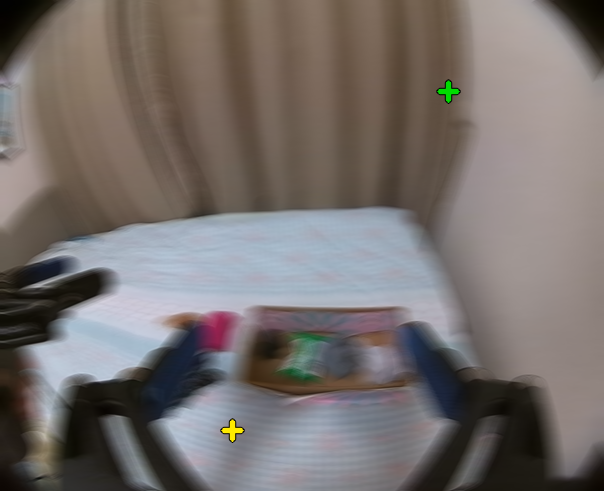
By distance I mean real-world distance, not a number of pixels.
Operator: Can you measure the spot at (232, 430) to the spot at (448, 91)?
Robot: Around 111.4cm
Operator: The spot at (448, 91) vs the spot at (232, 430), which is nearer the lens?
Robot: The spot at (232, 430)
